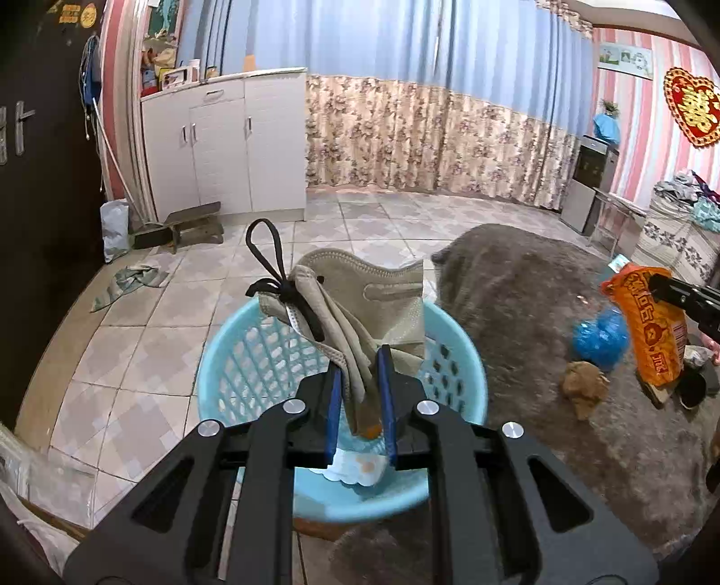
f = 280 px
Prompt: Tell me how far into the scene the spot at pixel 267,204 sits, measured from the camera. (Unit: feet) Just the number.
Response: 5

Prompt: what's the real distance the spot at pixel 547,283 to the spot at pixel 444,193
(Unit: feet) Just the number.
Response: 7

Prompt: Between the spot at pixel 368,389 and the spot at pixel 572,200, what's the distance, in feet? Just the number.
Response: 11

